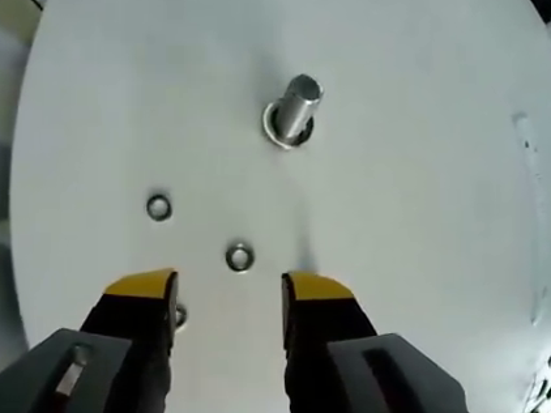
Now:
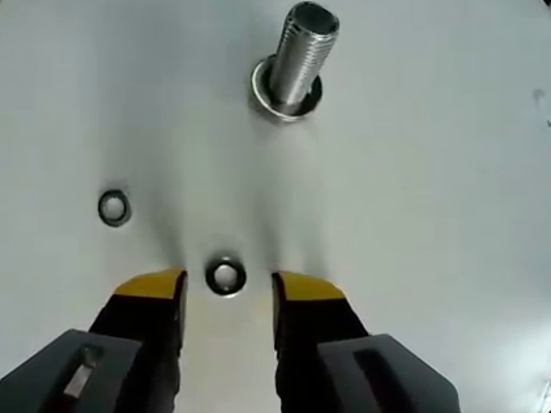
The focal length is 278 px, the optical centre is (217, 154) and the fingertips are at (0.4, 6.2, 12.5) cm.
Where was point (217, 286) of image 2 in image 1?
[233, 264]
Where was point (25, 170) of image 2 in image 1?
[78, 177]
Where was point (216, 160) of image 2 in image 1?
[235, 176]
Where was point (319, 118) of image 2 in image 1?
[312, 145]
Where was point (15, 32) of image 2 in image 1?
[57, 57]
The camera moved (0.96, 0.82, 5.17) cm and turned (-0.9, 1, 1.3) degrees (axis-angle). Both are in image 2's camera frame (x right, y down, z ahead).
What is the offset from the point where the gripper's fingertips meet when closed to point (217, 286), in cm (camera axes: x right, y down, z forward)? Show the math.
In image 1: (233, 264)
Lens distortion: too large to triangulate
Depth by eye ≈ 12.0 cm
Right of the camera ≈ 0.0 cm
Down from the camera ≈ 6.2 cm
From the fingertips = (right, down, depth) - fingertips = (0.0, 6.2, 12.0) - (0.4, 6.2, 12.5) = (-0.4, 0.0, -0.5) cm
Would the fingertips close on that exact spot? yes
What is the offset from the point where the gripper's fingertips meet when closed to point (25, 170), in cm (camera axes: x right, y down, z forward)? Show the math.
In image 1: (78, 177)
Lens distortion: too large to triangulate
Depth by eye ≈ 13.8 cm
Right of the camera ≈ -11.5 cm
Down from the camera ≈ 0.9 cm
From the fingertips = (right, down, depth) - fingertips = (-11.5, 0.9, 13.8) - (0.4, 6.2, 12.5) = (-11.9, -5.3, 1.3) cm
Would the fingertips close on that exact spot? no
